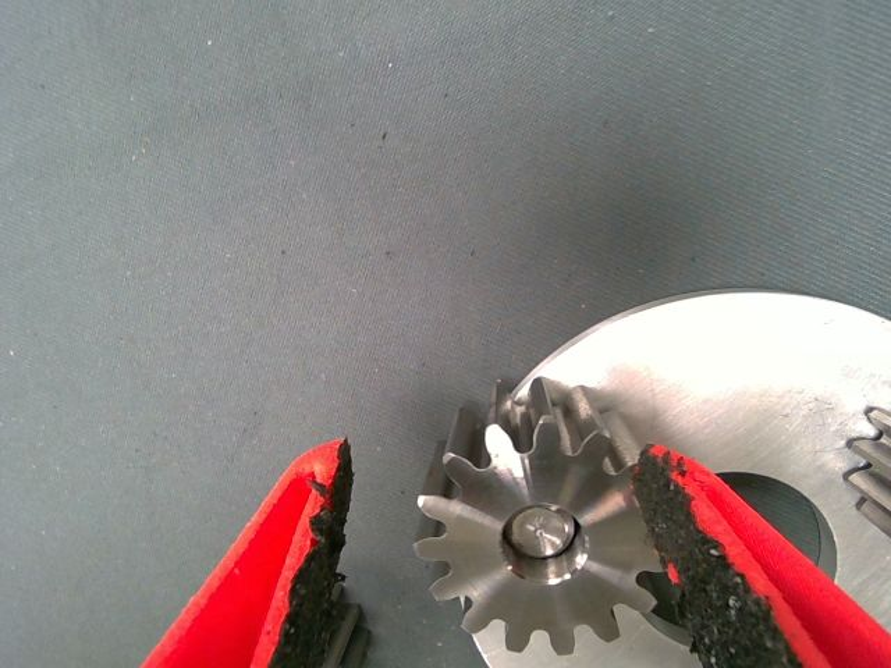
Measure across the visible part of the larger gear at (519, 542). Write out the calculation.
Physical span ≈ 3.5 cm
Edges: (450, 566), (635, 504)
Span in pixels = √((635 − 450)² + (566 − 504)²) = 195 px
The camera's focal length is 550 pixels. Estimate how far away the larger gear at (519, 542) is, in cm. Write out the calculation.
Distance = focal length × physical span ÷ span in pixels = 550 × 3.5 ÷ 195 = 9.9 cm
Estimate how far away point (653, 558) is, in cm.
9.6
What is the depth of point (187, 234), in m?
0.12
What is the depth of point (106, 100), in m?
0.11
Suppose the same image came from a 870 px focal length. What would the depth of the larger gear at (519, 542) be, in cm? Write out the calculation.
Distance = focal length × physical span ÷ span in pixels = 870 × 3.5 ÷ 195 = 15.6 cm
